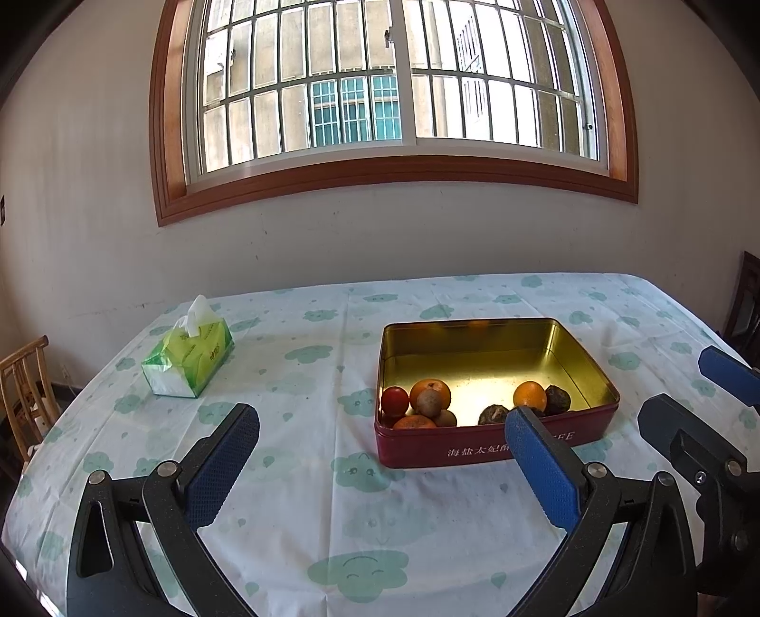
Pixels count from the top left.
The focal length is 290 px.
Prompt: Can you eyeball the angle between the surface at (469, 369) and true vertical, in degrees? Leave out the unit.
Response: 88

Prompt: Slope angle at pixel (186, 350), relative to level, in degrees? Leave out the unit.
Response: 30

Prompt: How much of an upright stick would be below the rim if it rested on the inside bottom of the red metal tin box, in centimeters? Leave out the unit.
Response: 4.7

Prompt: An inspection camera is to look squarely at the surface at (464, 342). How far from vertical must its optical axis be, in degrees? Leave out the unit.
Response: 88

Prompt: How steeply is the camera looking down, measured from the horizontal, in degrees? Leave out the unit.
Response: 25

